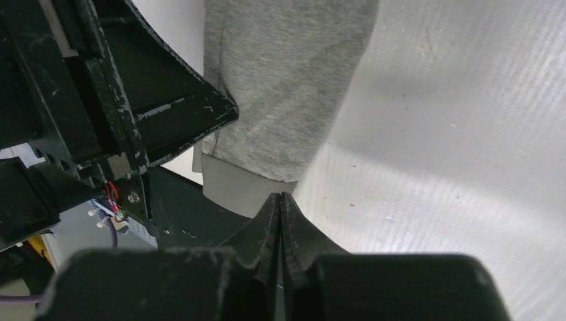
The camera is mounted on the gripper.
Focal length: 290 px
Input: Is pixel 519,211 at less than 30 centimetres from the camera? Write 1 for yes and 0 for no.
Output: 1
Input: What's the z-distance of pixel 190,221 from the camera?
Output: Pixel 190,221 sits about 31.2 centimetres away.
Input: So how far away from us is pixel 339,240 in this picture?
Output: Its depth is about 21.6 centimetres.
